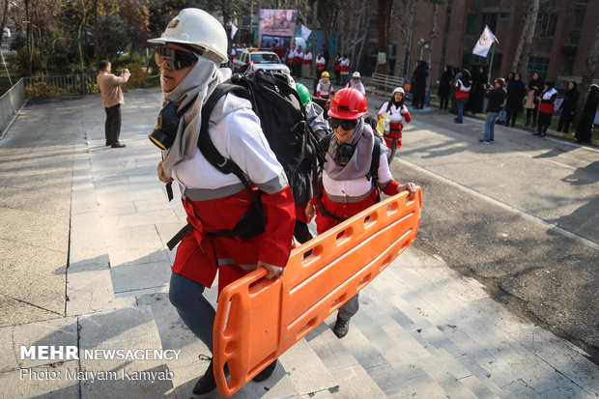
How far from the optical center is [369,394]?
113 inches

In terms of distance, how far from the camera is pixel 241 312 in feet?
7.11

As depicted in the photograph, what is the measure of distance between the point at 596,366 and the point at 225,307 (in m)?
3.65

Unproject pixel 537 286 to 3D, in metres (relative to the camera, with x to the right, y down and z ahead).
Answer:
(2.77, 1.01, 5.48)

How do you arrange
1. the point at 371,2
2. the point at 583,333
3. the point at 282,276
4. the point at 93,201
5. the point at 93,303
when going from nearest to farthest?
the point at 282,276 → the point at 93,303 → the point at 583,333 → the point at 93,201 → the point at 371,2

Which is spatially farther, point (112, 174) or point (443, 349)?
point (112, 174)

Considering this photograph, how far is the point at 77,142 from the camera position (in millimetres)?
10273

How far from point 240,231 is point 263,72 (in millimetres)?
883

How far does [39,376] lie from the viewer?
2672mm

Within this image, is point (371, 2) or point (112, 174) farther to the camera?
point (371, 2)

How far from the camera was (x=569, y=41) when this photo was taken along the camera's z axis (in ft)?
85.4

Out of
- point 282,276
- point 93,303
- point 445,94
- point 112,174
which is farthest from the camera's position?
point 445,94

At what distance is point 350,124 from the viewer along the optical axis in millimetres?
3754

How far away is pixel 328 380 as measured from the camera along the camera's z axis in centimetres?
289

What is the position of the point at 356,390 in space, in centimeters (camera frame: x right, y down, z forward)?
(36, 118, 291)

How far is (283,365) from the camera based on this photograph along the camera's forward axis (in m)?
3.04

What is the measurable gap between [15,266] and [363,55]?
120ft

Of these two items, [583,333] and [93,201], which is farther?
[93,201]

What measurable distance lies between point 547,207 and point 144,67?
23633 millimetres

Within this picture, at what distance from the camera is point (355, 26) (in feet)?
119

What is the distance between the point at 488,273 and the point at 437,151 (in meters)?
6.41

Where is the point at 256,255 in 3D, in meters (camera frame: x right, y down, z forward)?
(-0.24, 0.31, 2.61)

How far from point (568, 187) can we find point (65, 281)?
352 inches
